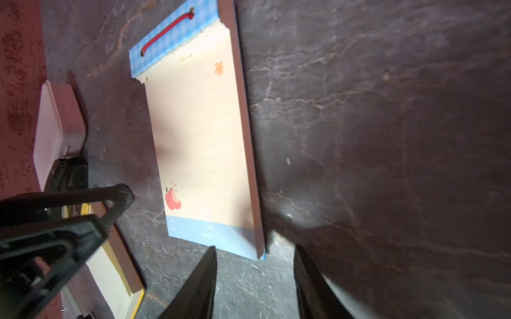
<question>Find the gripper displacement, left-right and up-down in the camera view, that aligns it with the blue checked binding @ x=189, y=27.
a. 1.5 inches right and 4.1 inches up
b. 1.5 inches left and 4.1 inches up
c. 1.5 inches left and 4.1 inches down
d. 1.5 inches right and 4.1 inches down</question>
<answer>b.</answer>
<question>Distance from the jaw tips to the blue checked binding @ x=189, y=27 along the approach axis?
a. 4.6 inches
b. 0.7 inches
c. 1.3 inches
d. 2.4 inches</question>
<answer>d.</answer>
